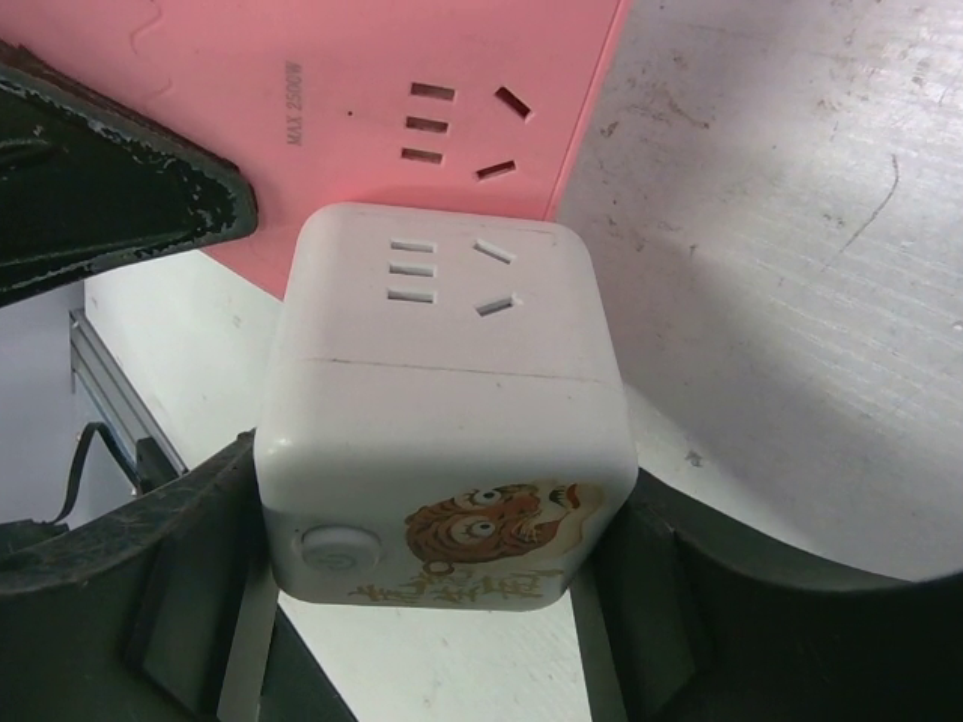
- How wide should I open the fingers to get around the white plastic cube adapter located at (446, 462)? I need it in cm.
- 5.3 cm
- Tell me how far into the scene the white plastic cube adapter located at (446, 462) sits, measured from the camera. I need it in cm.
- 9.0 cm
